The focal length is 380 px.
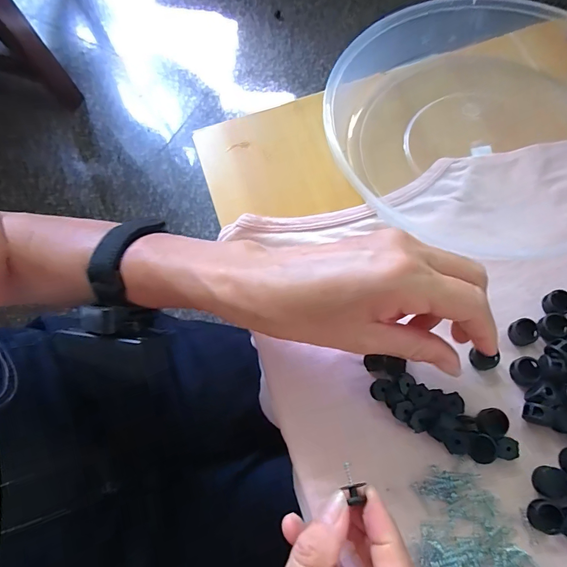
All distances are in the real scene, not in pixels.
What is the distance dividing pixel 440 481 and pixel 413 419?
0.038 m

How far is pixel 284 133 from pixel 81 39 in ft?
3.763

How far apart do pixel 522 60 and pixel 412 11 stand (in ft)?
0.360

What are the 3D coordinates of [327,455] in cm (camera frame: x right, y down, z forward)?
(2.9, 10.7, 22.6)

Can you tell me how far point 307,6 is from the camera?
1144 mm

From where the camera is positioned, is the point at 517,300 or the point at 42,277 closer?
the point at 517,300

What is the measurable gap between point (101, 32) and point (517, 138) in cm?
126.2

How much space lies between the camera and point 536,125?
291 millimetres

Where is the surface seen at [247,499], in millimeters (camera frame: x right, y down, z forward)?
(-31, 193, 329)

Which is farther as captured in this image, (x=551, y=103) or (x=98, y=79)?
(x=98, y=79)

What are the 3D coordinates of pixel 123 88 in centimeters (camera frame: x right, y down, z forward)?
(-43.2, -53.4, 113.0)

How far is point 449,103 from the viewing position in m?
0.312

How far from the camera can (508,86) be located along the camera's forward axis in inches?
12.33

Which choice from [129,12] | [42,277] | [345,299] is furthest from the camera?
[129,12]

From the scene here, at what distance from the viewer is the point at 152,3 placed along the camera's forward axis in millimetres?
1195

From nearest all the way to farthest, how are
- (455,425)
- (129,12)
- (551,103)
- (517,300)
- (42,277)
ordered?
(455,425)
(517,300)
(42,277)
(551,103)
(129,12)

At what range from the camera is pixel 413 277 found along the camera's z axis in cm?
16.3

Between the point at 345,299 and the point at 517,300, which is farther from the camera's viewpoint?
the point at 517,300

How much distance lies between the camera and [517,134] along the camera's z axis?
0.957ft

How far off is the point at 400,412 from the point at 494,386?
0.218ft

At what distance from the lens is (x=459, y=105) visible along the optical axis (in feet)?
1.014

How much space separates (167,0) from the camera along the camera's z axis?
1.186 m

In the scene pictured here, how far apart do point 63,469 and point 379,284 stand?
298mm
